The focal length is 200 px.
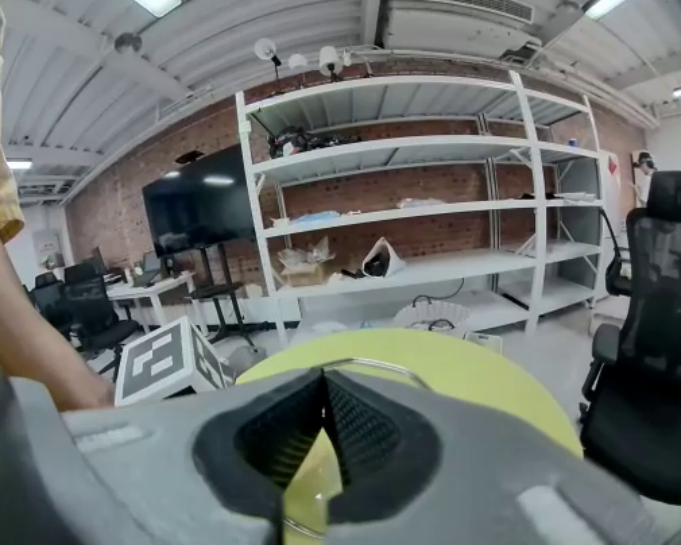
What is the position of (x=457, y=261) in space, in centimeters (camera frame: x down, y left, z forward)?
(-8.7, -93.5, 153.2)

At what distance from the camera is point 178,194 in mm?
1373

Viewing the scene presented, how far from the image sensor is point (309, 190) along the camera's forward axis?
1.792 m

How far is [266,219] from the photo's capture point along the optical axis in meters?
1.814

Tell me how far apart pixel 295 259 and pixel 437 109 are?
1759mm

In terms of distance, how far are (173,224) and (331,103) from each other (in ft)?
5.416

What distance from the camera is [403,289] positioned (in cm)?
197.6

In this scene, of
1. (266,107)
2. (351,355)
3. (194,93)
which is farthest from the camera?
(194,93)

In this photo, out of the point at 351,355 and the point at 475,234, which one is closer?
the point at 351,355

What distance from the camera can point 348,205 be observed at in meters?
1.824

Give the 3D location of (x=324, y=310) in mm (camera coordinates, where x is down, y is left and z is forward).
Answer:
(378, 155, 1979)

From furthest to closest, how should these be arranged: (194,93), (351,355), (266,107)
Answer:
(194,93) > (266,107) > (351,355)

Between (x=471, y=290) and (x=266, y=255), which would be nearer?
(x=266, y=255)

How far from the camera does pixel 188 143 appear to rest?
1.672 metres

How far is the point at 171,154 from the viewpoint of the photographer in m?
1.699

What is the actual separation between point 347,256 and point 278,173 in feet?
3.176

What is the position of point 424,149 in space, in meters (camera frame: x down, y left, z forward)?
(-0.822, -0.577, 1.217)

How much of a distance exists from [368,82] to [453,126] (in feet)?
3.662

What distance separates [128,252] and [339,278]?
3040 millimetres

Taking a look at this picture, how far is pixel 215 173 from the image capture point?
51.81 inches

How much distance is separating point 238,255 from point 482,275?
8.317 feet

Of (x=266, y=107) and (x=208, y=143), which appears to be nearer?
(x=266, y=107)

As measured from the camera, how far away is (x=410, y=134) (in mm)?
1634
